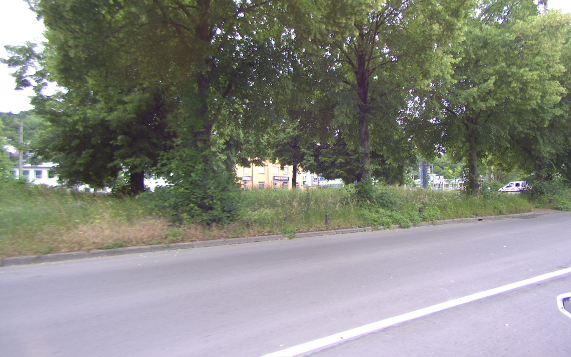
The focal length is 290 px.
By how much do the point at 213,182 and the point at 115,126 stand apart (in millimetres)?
7759

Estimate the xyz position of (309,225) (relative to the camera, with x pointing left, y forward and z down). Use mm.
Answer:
(-674, 9238, 1350)

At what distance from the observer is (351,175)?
28.2m

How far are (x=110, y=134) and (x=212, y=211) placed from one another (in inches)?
343

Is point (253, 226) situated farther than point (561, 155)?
No

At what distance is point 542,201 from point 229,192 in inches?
815

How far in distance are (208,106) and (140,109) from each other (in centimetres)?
695

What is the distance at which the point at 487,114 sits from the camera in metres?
16.3

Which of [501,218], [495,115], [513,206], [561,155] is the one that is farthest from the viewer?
[561,155]

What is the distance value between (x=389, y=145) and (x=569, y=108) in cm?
1083

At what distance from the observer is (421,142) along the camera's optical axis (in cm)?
1869

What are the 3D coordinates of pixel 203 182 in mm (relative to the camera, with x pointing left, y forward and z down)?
(2367, 8219, 48)

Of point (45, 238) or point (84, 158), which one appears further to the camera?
point (84, 158)

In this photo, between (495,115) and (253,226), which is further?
(495,115)

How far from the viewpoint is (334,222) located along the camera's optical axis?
9.72 meters

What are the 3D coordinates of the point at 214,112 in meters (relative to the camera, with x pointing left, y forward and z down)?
(2.40, 9.68, -2.17)

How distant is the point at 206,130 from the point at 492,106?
15242mm

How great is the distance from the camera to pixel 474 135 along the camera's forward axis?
54.3 ft

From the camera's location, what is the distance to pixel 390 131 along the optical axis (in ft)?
58.6

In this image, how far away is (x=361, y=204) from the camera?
11859 millimetres

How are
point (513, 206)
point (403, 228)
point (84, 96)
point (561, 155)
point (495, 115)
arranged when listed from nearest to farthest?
1. point (84, 96)
2. point (403, 228)
3. point (513, 206)
4. point (495, 115)
5. point (561, 155)

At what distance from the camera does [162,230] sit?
7.15 m

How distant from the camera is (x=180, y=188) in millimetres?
8144
